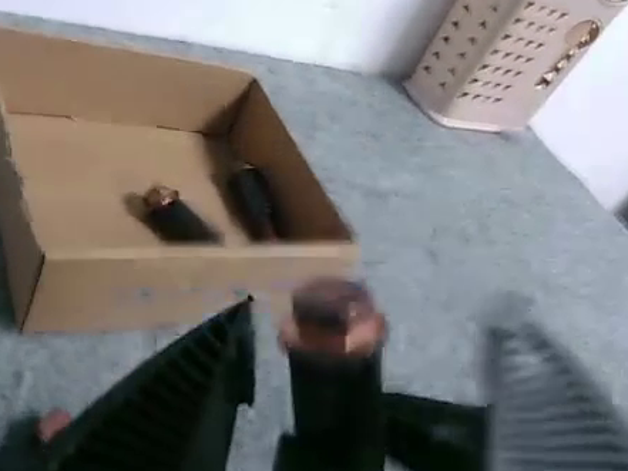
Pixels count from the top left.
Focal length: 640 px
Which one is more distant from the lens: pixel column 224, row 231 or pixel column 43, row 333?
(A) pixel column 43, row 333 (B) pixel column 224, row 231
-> B
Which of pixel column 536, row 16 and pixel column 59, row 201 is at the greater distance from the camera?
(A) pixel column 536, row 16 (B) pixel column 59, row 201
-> A
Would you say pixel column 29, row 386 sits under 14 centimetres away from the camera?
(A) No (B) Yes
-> A
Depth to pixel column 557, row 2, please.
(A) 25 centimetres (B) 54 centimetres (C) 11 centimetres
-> B
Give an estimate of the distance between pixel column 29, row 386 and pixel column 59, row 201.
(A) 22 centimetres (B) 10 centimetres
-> B
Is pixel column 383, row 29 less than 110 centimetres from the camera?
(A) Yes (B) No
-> A
